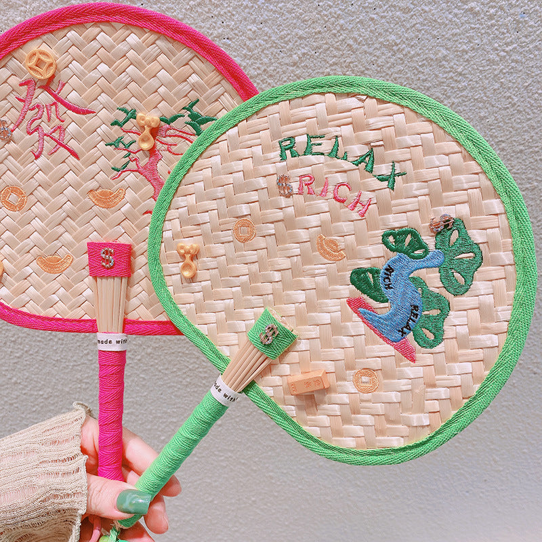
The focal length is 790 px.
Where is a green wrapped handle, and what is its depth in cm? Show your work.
Pixel: (178, 449)
Edge pixels: (120, 524), (216, 400)
Size in the image = sqrt((216 - 120)^2 + (524 - 400)^2) = 157 px
Actual size: about 8.3 cm
Distance from the camera = focal length * actual size / size in the image = 790 * 8.3 / 157 = 41.8 cm
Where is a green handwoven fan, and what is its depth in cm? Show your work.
Pixel: (351, 263)
Edge pixels: (216, 124), (484, 405)
Size in the image = sqrt((484 - 216)^2 + (405 - 124)^2) = 388 px
Actual size: about 19.0 cm
Distance from the camera = focal length * actual size / size in the image = 790 * 19.0 / 388 = 38.7 cm
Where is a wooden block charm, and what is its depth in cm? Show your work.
Pixel: (307, 382)
Edge pixels: (288, 386), (326, 379)
Size in the image = sqrt((326 - 288)^2 + (386 - 379)^2) = 39 px
Actual size: about 2.0 cm
Distance from the camera = focal length * actual size / size in the image = 790 * 2.0 / 39 = 40.5 cm
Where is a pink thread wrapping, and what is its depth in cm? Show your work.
Pixel: (111, 414)
Edge pixels: (110, 479), (111, 351)
Size in the image = sqrt((111 - 110)^2 + (479 - 351)^2) = 128 px
Actual size: about 7.0 cm
Distance from the camera = focal length * actual size / size in the image = 790 * 7.0 / 128 = 43.2 cm
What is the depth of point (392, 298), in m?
0.38
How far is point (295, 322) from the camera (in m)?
0.40
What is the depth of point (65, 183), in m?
0.42
